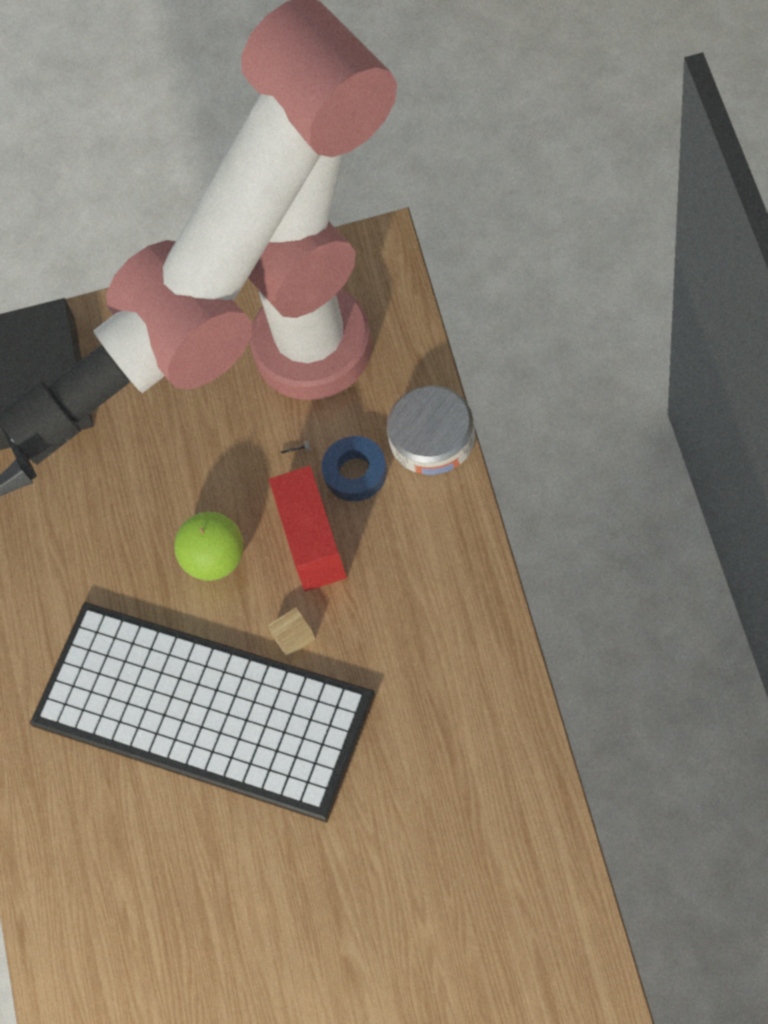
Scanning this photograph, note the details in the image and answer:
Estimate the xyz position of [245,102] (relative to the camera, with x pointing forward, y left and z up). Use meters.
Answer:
(2.943, 0.209, 0.618)

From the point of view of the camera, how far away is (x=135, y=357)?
68.12 inches

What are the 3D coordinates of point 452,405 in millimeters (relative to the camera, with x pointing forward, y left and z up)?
(1904, -67, 104)

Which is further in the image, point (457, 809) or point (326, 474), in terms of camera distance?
point (326, 474)

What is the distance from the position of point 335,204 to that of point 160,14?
0.47 metres

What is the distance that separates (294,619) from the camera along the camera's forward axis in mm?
1839

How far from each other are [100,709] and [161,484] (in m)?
0.24

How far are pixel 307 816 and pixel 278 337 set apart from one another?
47.2cm

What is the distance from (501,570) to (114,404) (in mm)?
439

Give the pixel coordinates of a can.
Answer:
[431, 430]

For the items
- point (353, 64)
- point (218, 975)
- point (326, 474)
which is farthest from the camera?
point (326, 474)

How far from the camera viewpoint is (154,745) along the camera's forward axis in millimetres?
1807

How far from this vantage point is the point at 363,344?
1946 millimetres

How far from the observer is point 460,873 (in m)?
1.74

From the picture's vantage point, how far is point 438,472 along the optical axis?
1905 mm

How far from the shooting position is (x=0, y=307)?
283.5 centimetres

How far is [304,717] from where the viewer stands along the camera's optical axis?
1.80m
